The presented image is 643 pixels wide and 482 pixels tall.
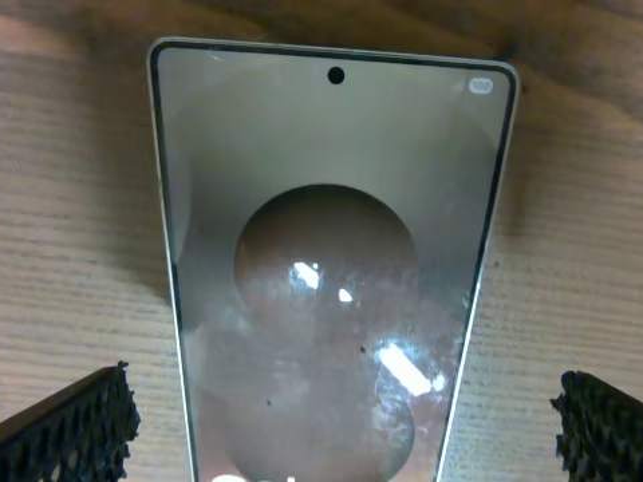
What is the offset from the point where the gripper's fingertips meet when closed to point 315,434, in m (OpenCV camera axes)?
(-0.009, 0.029, 0.047)

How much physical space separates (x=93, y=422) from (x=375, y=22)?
100 mm

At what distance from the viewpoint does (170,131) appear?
0.346 feet

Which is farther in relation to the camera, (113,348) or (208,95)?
(113,348)

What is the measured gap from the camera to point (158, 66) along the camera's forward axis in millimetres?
100

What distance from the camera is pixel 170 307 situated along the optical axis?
124mm

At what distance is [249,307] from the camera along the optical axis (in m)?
0.124

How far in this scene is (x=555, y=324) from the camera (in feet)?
0.407

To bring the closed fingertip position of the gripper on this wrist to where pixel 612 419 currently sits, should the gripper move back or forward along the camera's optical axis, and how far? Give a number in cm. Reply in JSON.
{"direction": "back", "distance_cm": 2.0}

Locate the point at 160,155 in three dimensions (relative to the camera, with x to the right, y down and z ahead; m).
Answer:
(-0.038, -0.020, 0.106)

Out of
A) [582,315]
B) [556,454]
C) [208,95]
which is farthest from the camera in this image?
[556,454]

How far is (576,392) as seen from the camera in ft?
0.289

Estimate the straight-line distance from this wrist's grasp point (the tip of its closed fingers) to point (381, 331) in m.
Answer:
0.034

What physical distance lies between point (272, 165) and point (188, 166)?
20 millimetres

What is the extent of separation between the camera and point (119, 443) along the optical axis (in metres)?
0.094

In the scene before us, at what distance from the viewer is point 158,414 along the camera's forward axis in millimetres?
139

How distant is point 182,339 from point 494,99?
10.5cm

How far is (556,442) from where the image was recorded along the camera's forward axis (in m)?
0.142

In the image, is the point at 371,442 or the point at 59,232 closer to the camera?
the point at 59,232

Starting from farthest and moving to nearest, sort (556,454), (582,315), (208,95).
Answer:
1. (556,454)
2. (582,315)
3. (208,95)

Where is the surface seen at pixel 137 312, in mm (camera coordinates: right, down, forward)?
(-51, 20, 125)

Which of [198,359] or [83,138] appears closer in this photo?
[83,138]

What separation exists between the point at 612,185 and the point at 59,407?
132 millimetres

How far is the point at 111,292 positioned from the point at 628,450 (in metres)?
0.124

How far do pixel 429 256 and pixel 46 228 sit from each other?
0.326 feet

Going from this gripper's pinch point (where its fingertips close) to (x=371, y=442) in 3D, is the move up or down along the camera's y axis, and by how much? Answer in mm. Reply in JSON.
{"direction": "down", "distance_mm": 33}

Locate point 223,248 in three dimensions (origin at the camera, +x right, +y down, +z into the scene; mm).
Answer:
(-26, 2, 117)
